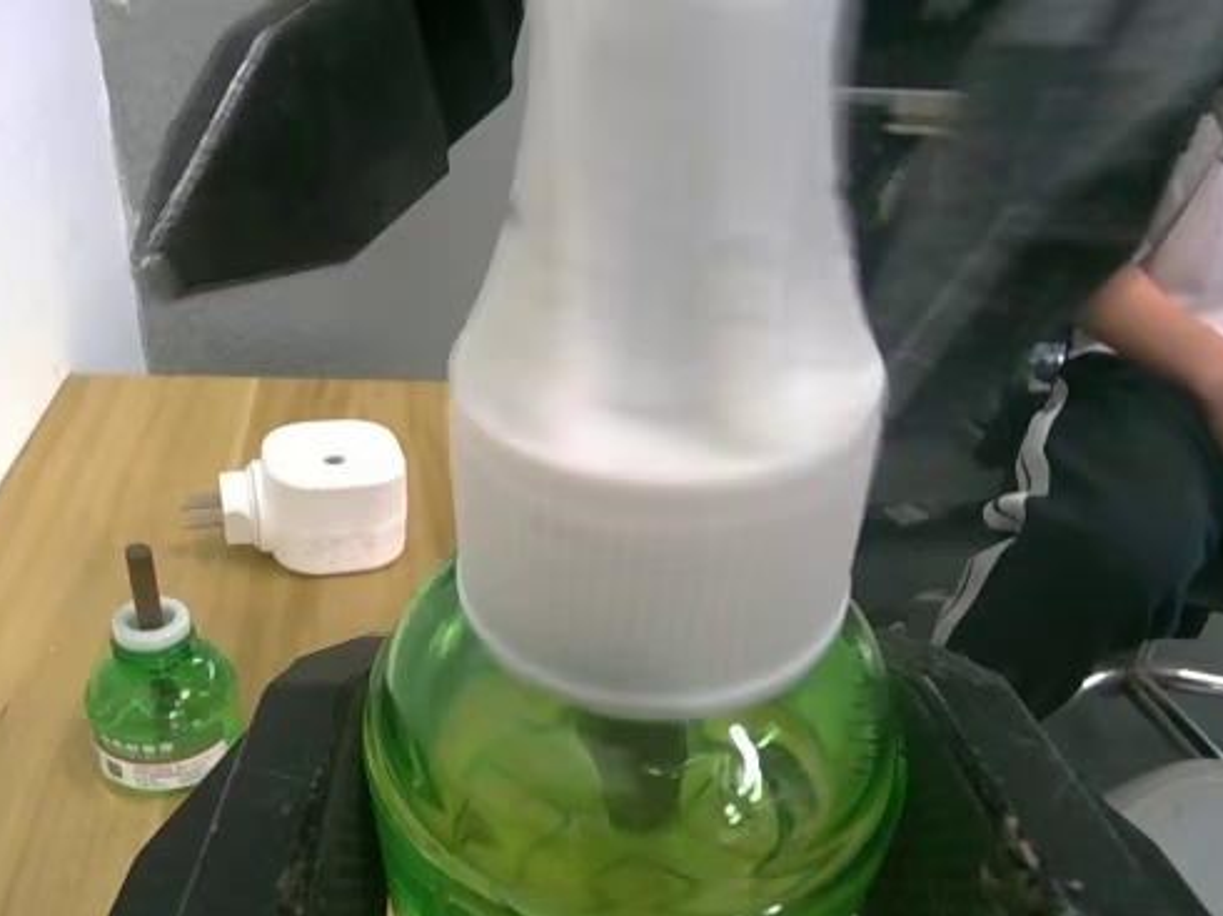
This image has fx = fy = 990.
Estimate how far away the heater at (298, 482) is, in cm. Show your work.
Real size ≈ 5.9 cm
Edge pixels: (298, 423), (298, 572)
Size in the image = 572 - 423 = 149 px
Depth = focal length · real size / size in the image = 990 · 5.9 / 149 = 39.2 cm
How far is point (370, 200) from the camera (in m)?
0.105
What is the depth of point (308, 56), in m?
0.094
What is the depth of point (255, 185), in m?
0.092
